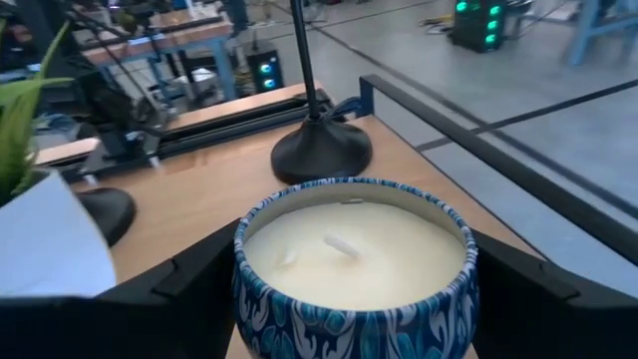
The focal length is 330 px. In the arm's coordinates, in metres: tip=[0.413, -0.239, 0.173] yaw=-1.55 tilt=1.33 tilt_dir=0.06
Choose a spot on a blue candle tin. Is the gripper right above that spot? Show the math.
Blue candle tin: pixel (354, 264)
Going straight down, the gripper lands at: (349, 233)
Error right in the picture ≈ 0.000 m
Error up in the picture ≈ -0.025 m
Picture right, in the arm's axes = (cos(yaw), sin(yaw)) = (cos(-1.55), sin(-1.55)) = (0.021, -1.000)
Picture up, in the arm's axes = (-sin(yaw), cos(yaw)) = (1.000, 0.021)
Move = error right × picture right + error up × picture up = 0.000 × (0.021, -1.000) + (-0.025) × (1.000, 0.021) = (-0.025, -0.001) m
Goal = tip + move = (0.413, -0.239) + (-0.025, -0.001) = (0.388, -0.240) m
Distance to move = √((-0.025)² + (-0.001)²) = 0.025 m
Lined up (within 0.02 m)? 0.025 ≥ 0.02, so no
